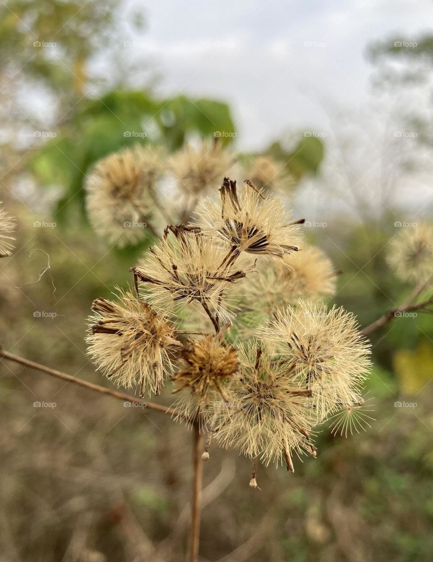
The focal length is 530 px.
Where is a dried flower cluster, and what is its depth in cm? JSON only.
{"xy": [217, 357], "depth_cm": 7.2}
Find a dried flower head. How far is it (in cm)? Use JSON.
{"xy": [264, 410], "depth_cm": 7.7}
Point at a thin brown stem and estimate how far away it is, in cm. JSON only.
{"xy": [191, 332], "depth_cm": 7.4}
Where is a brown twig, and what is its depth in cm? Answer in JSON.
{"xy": [210, 315], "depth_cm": 7.6}
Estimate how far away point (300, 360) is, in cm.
7.7
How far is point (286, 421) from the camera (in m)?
0.077
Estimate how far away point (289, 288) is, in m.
0.097
